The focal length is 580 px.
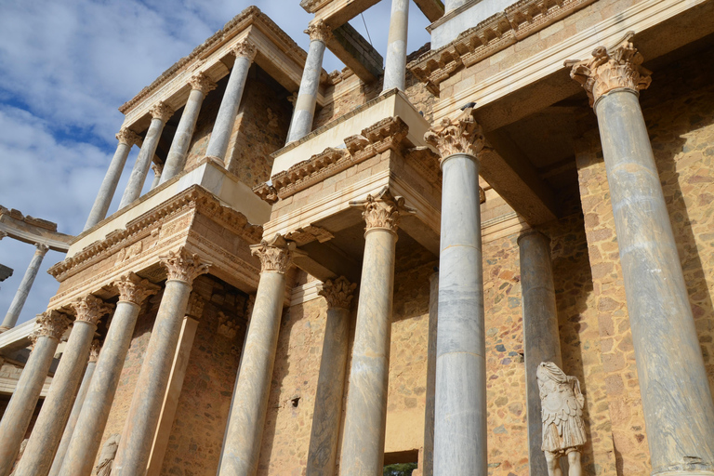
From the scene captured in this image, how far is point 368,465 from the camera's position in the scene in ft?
24.5

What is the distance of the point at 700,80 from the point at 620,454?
510 cm

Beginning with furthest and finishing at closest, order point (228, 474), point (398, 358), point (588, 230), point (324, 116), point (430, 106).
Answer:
point (324, 116), point (430, 106), point (398, 358), point (228, 474), point (588, 230)

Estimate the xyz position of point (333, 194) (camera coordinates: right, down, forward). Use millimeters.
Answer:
(-418, -761, 10180)

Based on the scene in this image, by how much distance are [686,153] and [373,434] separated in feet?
17.8

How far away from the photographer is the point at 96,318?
47.9ft

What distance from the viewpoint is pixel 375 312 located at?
8.46 metres

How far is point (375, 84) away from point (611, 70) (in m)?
10.2

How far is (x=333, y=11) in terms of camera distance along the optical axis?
46.2 feet

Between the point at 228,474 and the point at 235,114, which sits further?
the point at 235,114

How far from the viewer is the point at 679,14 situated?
6586mm

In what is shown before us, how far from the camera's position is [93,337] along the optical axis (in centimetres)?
1551

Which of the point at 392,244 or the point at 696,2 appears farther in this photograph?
the point at 392,244

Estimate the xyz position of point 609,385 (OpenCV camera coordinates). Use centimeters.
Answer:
(277, 162, 635)

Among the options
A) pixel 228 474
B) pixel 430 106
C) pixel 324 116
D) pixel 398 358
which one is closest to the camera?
pixel 228 474

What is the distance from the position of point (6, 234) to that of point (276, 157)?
766 inches

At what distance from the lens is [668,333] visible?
506 cm

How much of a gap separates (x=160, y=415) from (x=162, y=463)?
100cm

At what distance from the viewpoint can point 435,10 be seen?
14469 millimetres

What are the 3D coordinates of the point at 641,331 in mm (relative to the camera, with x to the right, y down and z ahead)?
(2573, 844, 5219)

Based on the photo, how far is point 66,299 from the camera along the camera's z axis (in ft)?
50.4

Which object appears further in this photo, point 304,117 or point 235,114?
point 235,114

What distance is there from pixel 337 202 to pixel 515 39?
12.7 feet
